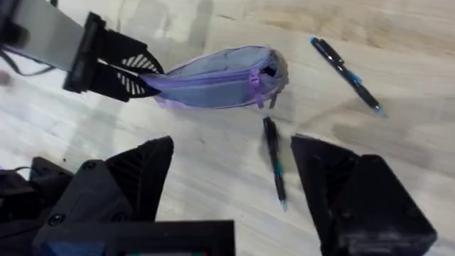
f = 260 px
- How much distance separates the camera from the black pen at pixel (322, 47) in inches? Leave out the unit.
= 14.6
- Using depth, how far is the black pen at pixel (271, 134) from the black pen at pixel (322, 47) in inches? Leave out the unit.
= 5.7
